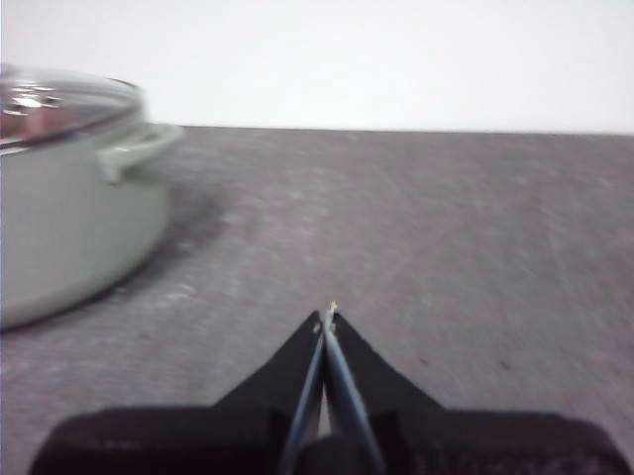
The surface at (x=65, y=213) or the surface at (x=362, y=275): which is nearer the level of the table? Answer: the surface at (x=362, y=275)
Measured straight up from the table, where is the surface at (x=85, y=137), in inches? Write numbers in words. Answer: five inches
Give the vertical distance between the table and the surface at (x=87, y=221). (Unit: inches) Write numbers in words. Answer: three inches
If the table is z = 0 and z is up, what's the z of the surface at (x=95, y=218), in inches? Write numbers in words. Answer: three inches
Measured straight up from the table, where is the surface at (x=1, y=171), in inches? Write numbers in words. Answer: five inches
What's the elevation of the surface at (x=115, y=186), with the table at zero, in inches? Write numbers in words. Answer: four inches
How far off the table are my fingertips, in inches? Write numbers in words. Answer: five inches
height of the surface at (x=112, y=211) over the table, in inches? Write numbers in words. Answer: three inches
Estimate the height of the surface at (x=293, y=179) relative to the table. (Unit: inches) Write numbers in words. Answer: zero inches
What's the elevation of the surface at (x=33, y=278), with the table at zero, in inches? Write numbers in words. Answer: two inches
